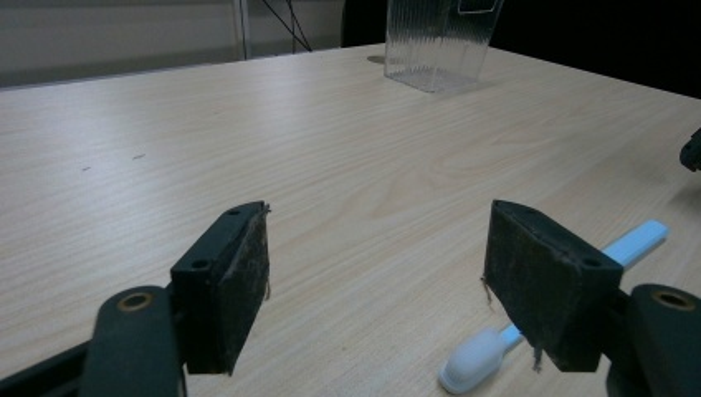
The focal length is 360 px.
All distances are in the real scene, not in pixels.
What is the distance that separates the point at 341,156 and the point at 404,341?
0.161 meters

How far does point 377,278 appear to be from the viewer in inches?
6.97

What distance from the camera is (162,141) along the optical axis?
0.277m

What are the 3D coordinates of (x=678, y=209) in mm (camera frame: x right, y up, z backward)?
(232, -8, -250)

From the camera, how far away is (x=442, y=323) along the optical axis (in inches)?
6.23

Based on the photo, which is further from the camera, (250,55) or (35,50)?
(250,55)

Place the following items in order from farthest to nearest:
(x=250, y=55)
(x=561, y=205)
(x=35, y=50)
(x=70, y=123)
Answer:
(x=250, y=55) > (x=35, y=50) > (x=70, y=123) > (x=561, y=205)

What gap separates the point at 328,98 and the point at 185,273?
33.7 cm

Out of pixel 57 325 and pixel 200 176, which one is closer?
pixel 57 325

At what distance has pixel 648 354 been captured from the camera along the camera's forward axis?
0.169ft

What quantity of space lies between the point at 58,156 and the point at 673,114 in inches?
23.54

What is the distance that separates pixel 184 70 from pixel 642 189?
0.472 metres

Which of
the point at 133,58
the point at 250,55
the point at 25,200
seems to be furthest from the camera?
the point at 250,55

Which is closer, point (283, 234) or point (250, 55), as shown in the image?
point (283, 234)

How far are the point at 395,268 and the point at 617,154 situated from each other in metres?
0.263

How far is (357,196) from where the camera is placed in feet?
0.773

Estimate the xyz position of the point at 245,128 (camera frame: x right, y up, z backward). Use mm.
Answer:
(-88, 59, -306)

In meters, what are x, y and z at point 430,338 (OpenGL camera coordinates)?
(0.035, -0.060, -0.151)

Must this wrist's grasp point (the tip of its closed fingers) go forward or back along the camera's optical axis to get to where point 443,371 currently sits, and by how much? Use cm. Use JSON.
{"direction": "forward", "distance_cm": 2.5}

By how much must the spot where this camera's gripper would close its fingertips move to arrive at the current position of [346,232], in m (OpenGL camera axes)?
(-0.012, -0.013, -0.092)

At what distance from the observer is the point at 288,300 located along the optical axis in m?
0.162

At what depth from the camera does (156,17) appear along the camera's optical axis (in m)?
1.302

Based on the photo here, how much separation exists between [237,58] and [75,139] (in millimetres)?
1420

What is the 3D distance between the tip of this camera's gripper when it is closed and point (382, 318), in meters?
0.065

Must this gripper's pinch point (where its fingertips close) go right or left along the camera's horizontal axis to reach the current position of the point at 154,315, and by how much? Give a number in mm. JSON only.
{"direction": "left", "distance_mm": 43}

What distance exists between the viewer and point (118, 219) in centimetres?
19.9

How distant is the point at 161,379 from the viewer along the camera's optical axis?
0.154 ft
